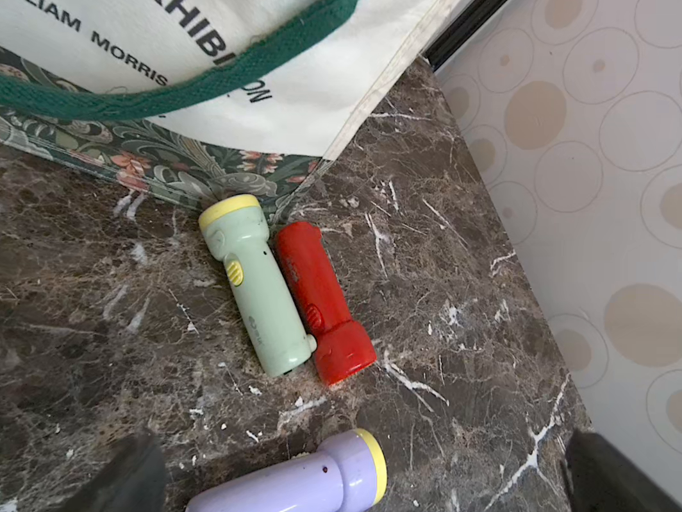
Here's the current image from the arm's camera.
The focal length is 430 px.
Query: Which of the pale green flashlight at pixel x=230, y=222 or the red flashlight at pixel x=345, y=353 sits with a smaller gap to the image's upper border?
Result: the pale green flashlight
Query: Were the pale green flashlight at pixel x=230, y=222 and the red flashlight at pixel x=345, y=353 swapped, would the camera then see the red flashlight at pixel x=345, y=353 to the left or right of the pale green flashlight at pixel x=230, y=222?
Result: left
Query: After swapping the positions of the red flashlight at pixel x=345, y=353 and the pale green flashlight at pixel x=230, y=222 in an editor, which side of the red flashlight at pixel x=345, y=353 is the pale green flashlight at pixel x=230, y=222 on, left or right?
Result: right
